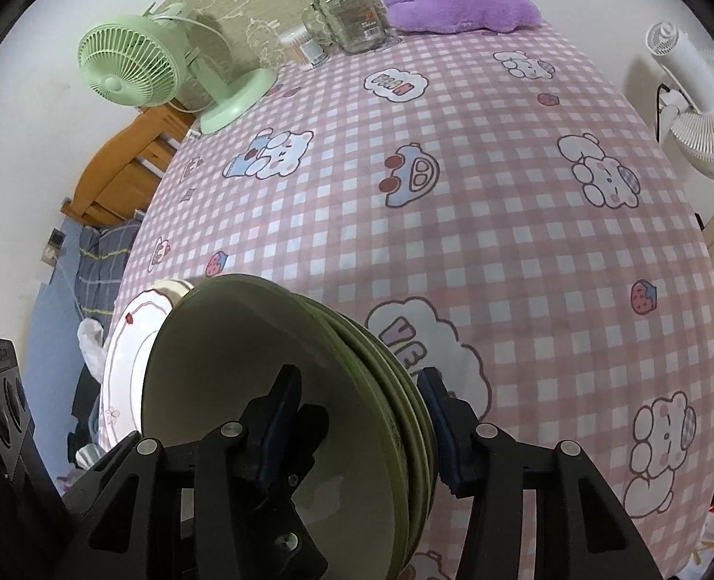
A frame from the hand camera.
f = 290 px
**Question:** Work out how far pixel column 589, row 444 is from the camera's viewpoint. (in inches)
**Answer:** The depth is 4.2 in.

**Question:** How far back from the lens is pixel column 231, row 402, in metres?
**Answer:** That's 0.127 m.

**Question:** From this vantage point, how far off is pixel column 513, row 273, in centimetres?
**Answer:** The depth is 15.9 cm.

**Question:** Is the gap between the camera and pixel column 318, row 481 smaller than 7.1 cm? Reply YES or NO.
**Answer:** NO

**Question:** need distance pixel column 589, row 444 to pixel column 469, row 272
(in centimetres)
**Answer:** Approximately 12.9 cm.

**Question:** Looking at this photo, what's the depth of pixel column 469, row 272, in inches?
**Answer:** Pixel column 469, row 272 sits about 6.7 in away.

